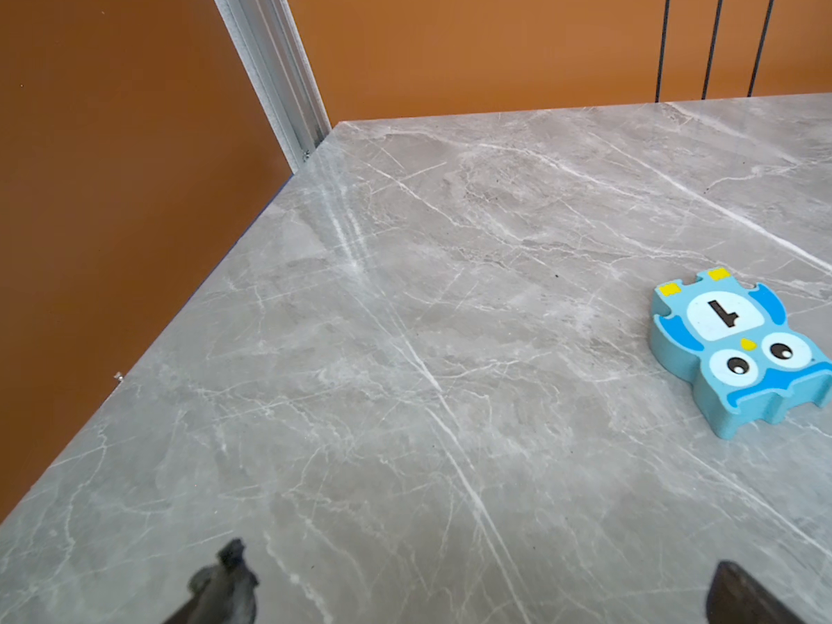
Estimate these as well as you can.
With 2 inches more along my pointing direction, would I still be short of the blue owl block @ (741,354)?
yes
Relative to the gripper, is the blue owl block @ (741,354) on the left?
no
